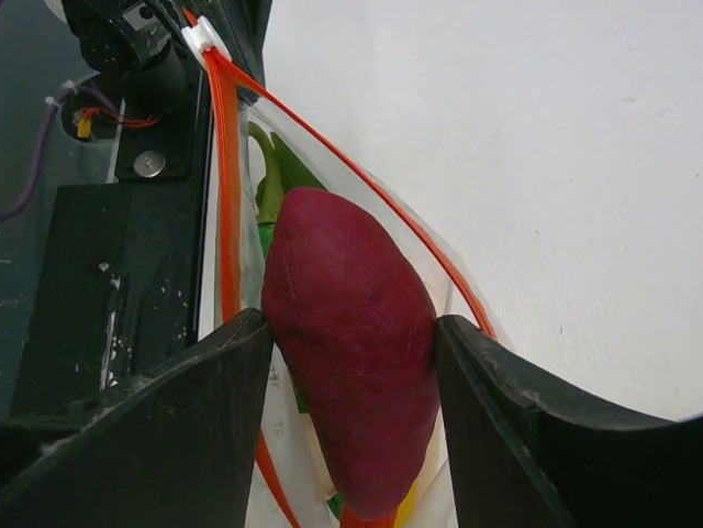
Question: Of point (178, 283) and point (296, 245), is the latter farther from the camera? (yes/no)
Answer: no

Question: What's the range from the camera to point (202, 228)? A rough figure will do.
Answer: about 43 cm

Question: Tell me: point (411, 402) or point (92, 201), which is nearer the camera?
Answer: point (411, 402)

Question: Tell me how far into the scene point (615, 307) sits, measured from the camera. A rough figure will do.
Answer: about 40 cm

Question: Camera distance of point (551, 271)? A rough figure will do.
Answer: about 41 cm

